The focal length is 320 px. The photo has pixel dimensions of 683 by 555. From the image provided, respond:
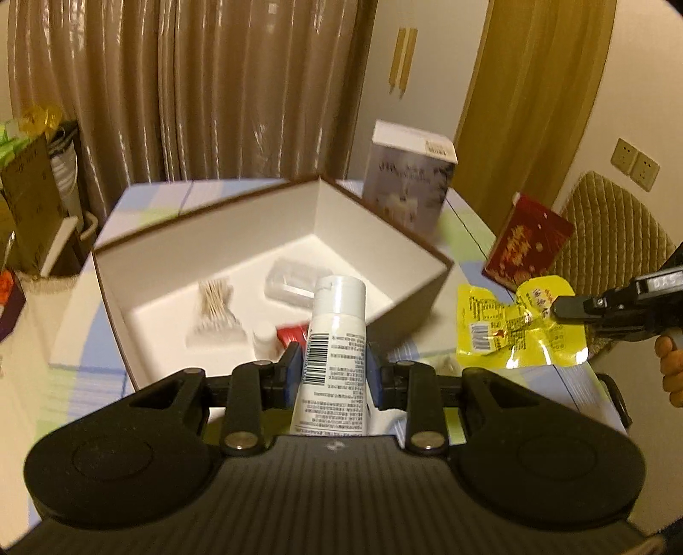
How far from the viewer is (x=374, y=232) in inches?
17.57

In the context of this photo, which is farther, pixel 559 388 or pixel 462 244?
pixel 462 244

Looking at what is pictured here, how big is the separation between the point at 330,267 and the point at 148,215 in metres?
0.37

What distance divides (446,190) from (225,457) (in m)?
0.50

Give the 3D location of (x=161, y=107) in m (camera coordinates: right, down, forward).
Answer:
(-0.742, -0.694, 1.050)

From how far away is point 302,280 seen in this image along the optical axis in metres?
0.43

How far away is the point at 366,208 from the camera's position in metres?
0.44

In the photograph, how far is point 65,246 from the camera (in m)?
0.91

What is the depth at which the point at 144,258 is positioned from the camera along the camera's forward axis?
0.35 m

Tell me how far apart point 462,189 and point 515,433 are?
895mm

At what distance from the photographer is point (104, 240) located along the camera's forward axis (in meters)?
0.46

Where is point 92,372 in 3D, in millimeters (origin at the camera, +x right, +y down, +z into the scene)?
(-305, 122, 293)

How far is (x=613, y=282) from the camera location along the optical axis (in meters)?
0.69

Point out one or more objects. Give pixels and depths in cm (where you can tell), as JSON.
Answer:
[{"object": "clear plastic case", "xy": [294, 279]}, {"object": "red packet", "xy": [526, 243], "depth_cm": 46.1}, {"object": "white tube", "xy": [335, 337], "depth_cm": 13.4}, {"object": "yellow snack packet", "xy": [516, 326]}, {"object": "padded chair", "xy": [610, 239], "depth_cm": 68.9}, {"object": "small white bottle", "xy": [263, 337], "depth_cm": 33.1}]

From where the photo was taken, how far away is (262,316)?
41.1cm

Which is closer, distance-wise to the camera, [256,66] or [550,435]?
[550,435]

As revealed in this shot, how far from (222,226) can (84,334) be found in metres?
0.25

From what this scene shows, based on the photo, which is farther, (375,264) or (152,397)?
(375,264)
